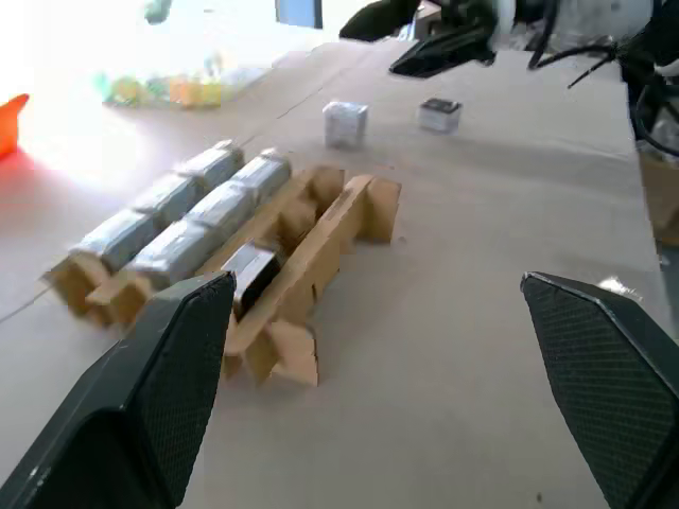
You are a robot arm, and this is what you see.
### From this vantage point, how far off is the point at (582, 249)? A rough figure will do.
~31 cm

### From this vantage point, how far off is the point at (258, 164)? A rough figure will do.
~31 cm

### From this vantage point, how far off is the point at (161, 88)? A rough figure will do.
~50 cm

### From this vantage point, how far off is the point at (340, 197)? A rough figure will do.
~30 cm

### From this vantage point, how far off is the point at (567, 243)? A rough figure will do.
~31 cm

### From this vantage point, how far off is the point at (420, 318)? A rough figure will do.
~26 cm

